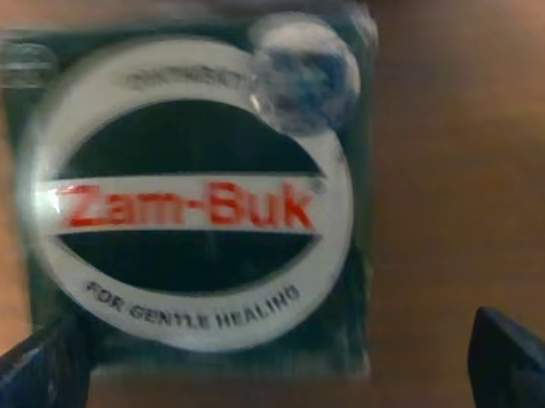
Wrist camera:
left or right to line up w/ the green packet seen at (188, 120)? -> left
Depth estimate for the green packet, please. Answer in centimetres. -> 8.9 cm
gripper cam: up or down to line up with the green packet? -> up
